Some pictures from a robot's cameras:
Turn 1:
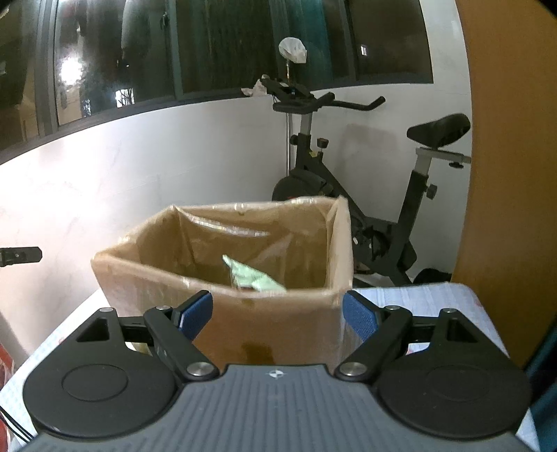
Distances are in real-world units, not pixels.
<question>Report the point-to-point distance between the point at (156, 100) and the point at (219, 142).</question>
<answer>43 cm</answer>
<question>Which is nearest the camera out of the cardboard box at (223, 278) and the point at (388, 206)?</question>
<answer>The cardboard box at (223, 278)</answer>
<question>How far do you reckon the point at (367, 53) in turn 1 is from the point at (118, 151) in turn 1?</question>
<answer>131 cm</answer>
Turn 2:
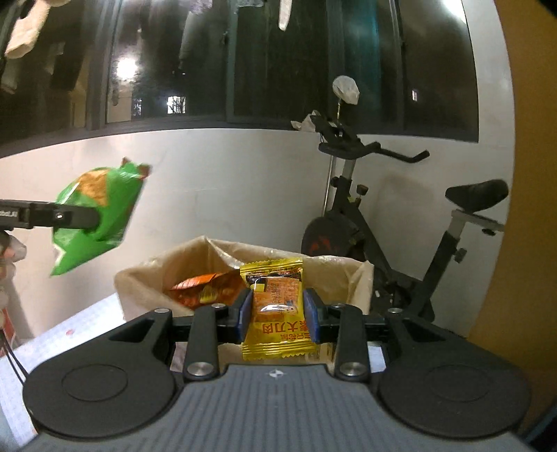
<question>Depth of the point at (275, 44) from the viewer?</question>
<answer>136 cm</answer>
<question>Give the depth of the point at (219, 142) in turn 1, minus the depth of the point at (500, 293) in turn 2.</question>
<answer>97 cm</answer>
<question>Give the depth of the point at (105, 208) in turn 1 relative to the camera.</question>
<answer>102 cm</answer>
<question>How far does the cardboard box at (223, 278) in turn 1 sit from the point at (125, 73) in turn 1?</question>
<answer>126 cm</answer>
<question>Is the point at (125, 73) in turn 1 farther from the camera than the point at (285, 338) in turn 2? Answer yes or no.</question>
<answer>Yes</answer>
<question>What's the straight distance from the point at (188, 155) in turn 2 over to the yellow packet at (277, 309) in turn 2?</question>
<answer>122 cm</answer>
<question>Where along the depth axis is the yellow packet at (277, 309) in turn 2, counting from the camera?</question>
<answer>13 cm</answer>
